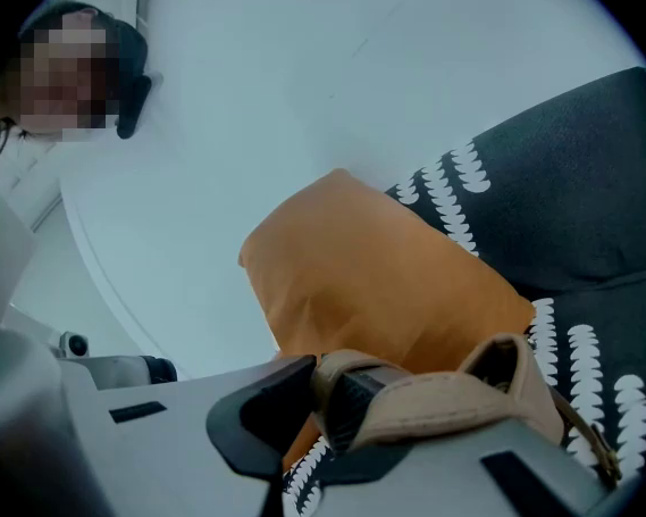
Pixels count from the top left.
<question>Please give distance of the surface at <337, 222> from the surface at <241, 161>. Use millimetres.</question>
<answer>769 mm</answer>
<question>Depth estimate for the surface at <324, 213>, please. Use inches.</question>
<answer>12.0 in</answer>
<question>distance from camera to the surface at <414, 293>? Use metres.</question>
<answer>0.208 m</answer>
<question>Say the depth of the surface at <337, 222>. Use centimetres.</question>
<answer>28.4 cm</answer>
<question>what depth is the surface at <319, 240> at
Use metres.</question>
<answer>0.275 m</answer>
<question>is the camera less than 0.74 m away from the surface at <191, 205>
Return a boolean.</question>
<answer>False</answer>
